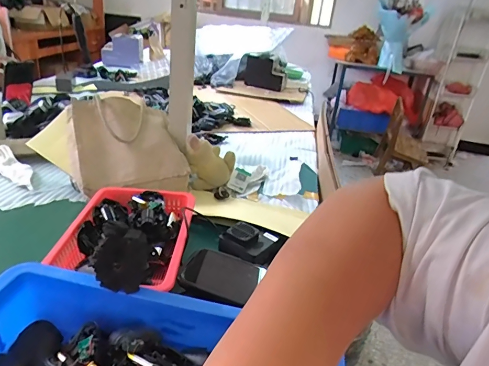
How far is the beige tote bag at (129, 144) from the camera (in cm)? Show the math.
Opposite edges: (69, 158), (186, 158)
Physical size ≈ 22.7 cm
Apparent size = 186 − 69 = 117 px
Focal length ≈ 380 px
Distance = focal length × physical size ÷ apparent size = 380 × 22.7 ÷ 117 = 73.7 cm
